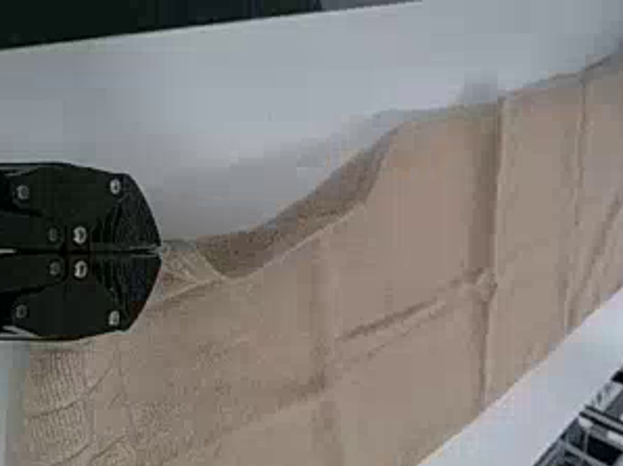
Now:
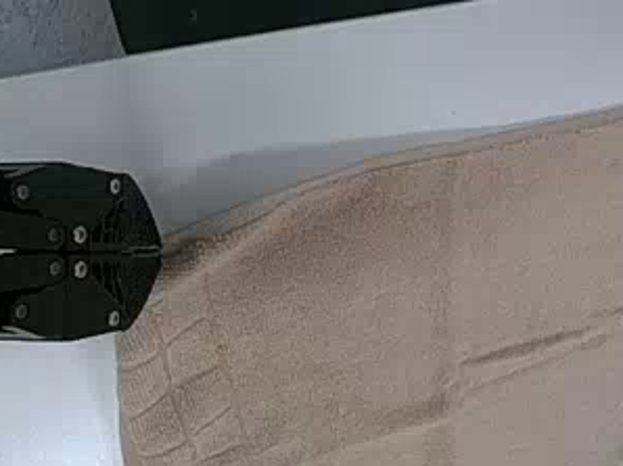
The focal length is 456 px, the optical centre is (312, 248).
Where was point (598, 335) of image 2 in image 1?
[444, 305]
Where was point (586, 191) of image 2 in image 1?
[421, 184]
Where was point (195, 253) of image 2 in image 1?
hidden
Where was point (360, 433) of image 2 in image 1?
[254, 416]
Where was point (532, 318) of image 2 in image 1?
[391, 295]
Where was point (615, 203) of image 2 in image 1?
[444, 194]
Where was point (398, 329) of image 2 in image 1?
[279, 313]
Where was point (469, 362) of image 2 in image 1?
[343, 338]
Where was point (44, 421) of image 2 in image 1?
out of view
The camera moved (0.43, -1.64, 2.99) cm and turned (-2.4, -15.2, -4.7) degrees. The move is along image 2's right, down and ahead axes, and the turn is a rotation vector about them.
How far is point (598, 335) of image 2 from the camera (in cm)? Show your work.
In image 1: (444, 305)
Lens distortion: small
Corrected for the turn = (444, 305) rotated by (2.4, 15.2, 4.7) degrees = (583, 309)
Disparity in y = 309 − 335 = -26 px
Pixels from centre = 309 − 248 = 61 px
Depth = (focal length × move down − pixels from centre × move ahead) / disparity = (456 × (-1.64) − 61 × 2.99) / (-26) = (-747.84 − 182.39) / (-26) = -930.23 / (-26) = 35.8 cm
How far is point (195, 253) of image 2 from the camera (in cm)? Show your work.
In image 1: hidden, so can't triangulate
Depth by eye ≈ 21.8 cm
